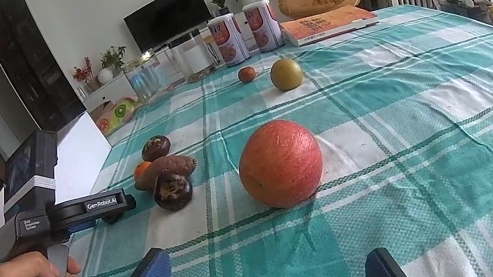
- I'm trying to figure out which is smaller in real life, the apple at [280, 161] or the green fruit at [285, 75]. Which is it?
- the green fruit
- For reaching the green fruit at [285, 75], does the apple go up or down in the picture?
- up
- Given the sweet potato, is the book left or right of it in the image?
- right
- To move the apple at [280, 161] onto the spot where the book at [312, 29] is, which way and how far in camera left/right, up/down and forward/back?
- right: 0.094 meters; up: 0.321 meters; forward: 0.350 meters
